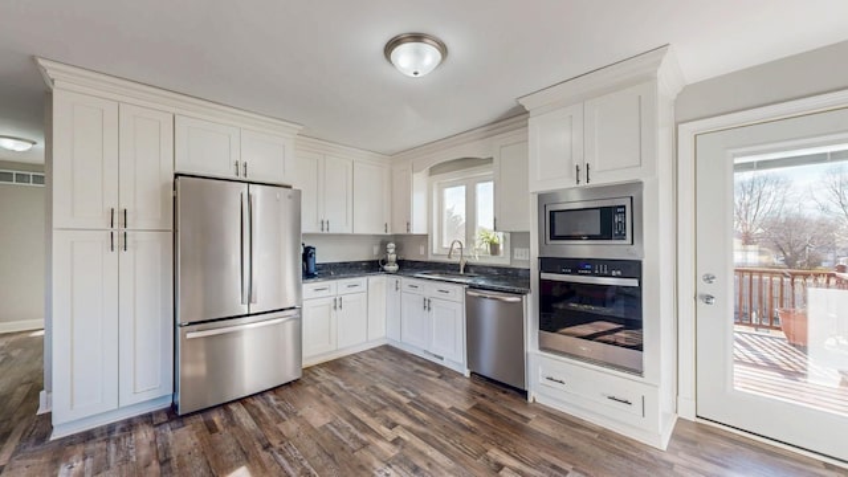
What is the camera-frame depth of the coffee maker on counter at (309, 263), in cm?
376.6
